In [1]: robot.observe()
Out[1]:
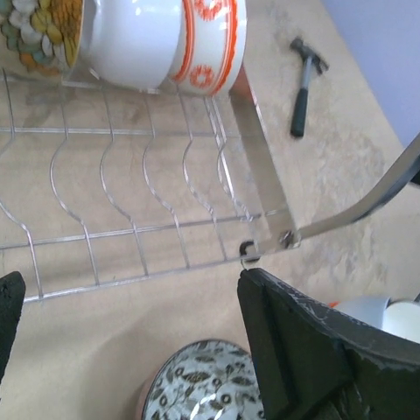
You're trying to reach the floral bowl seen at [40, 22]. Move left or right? left
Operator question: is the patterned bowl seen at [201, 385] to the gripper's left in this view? No.
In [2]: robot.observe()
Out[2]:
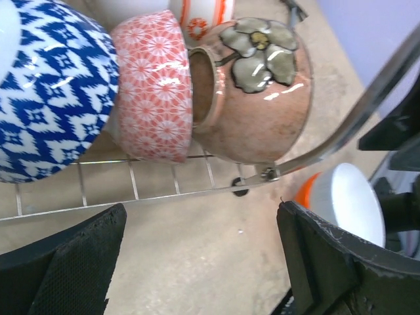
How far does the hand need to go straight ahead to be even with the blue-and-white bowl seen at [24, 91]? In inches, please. 1.1
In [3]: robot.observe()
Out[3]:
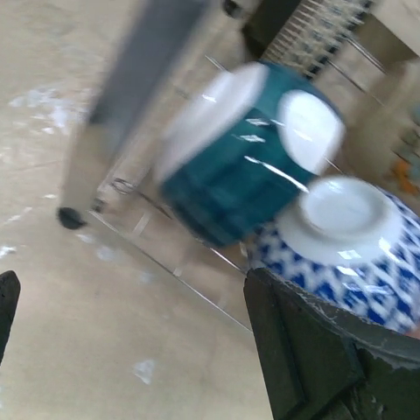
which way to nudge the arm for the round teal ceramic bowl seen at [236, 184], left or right right
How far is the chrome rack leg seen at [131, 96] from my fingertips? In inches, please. 2.7
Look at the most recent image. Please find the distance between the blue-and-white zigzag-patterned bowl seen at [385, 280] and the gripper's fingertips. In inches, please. 5.4
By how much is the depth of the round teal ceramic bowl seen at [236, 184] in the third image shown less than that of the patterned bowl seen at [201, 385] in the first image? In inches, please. 2.9
